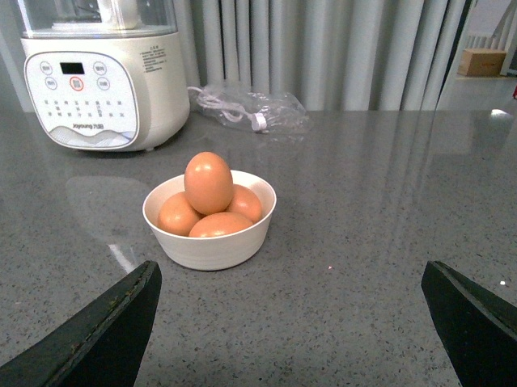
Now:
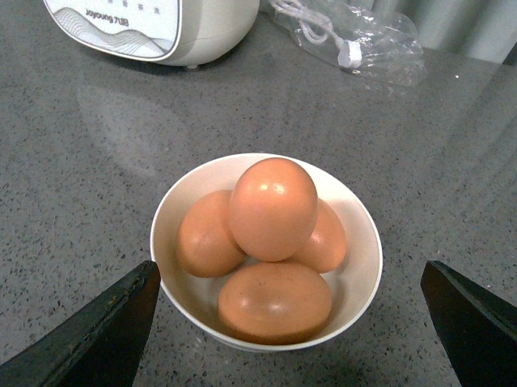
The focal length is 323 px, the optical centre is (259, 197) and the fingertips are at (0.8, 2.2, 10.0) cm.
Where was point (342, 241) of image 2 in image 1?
[259, 205]
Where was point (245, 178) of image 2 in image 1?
[187, 170]
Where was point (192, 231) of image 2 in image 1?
[167, 215]
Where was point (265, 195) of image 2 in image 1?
[200, 171]
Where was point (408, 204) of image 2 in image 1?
[307, 191]
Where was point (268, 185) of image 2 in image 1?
[200, 167]
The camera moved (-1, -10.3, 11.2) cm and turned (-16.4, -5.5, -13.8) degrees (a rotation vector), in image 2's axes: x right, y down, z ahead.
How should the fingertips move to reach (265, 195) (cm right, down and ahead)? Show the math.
In image 1: (200, 171)
Lens distortion: small
With the camera's turn undone = (200, 171) rotated by (16.4, 5.5, 13.8) degrees = (248, 64)
Parallax in y = 64 − 195 = -131 px
Pixels from centre = 64 − 197 = -133 px
Depth = (focal length × move down − pixels from centre × move ahead) ÷ parallax = (323 × (-10.3) − (-133) × 11.2) ÷ (-131) = (-3326.9 − (-1489.6)) ÷ (-131) = -1837.3 ÷ (-131) = 14.0 cm
Right of the camera = (x − centre x) × depth ÷ focal length = (265 − 259) × 14.0 ÷ 323 = 0.3 cm
Down from the camera = (y − centre y) × depth ÷ focal length = (195 − 197) × 14.0 ÷ 323 = -0.1 cm
Offset = (right, down, depth) − fingertips = (0.3, -0.1, 14.0) − (0.8, 2.2, 10.0) = (-0.5, -2.3, 4.0) cm
Is that point where the fingertips would close? no
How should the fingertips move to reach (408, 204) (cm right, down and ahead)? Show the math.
In image 1: (307, 191)
Lens distortion: small
With the camera's turn undone = (307, 191) rotated by (16.4, 5.5, 13.8) degrees = (354, 112)
Parallax in y = 112 − 204 = -92 px
Pixels from centre = 112 − 197 = -85 px
Depth = (focal length × move down − pixels from centre × move ahead) ÷ parallax = (323 × (-10.3) − (-85) × 11.2) ÷ (-92) = (-3326.9 − (-952)) ÷ (-92) = -2374.9 ÷ (-92) = 25.8 cm
Right of the camera = (x − centre x) × depth ÷ focal length = (408 − 259) × 25.8 ÷ 323 = 11.9 cm
Down from the camera = (y − centre y) × depth ÷ focal length = (204 − 197) × 25.8 ÷ 323 = 0.6 cm
Offset = (right, down, depth) − fingertips = (11.9, 0.6, 25.8) − (0.8, 2.2, 10.0) = (11.1, -1.6, 15.8) cm
Is that point where the fingertips would close? no
